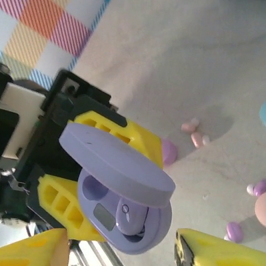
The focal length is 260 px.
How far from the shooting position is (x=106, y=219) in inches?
5.25

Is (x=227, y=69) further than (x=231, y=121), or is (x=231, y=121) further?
(x=227, y=69)

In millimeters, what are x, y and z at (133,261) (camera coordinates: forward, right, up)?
(384, 0, -193)

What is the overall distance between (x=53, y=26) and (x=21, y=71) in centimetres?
14.5

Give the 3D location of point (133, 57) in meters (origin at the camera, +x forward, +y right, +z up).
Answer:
(0.548, -0.001, 0.155)

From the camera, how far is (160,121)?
1.446 ft

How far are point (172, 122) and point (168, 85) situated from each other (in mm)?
71

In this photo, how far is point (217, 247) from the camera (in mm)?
74

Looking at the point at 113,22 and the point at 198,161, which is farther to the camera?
the point at 113,22

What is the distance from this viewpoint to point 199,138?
36.9 centimetres

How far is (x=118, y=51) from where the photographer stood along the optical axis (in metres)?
0.592

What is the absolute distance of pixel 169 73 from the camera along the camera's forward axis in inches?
18.27

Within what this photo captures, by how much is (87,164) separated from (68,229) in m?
0.071

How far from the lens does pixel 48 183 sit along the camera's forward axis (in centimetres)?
16.1

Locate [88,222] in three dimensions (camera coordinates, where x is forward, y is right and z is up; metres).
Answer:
(0.146, -0.026, -0.052)

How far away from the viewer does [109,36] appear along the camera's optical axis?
2.093 feet

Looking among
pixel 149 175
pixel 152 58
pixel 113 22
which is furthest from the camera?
pixel 113 22

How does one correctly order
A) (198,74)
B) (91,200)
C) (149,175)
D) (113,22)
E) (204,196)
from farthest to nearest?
(113,22)
(198,74)
(204,196)
(91,200)
(149,175)

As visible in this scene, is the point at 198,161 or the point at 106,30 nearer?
the point at 198,161

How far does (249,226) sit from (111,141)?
25.1 centimetres

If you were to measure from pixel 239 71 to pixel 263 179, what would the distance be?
15.4 centimetres

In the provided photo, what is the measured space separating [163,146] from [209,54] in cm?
16.3

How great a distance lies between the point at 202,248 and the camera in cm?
7.4
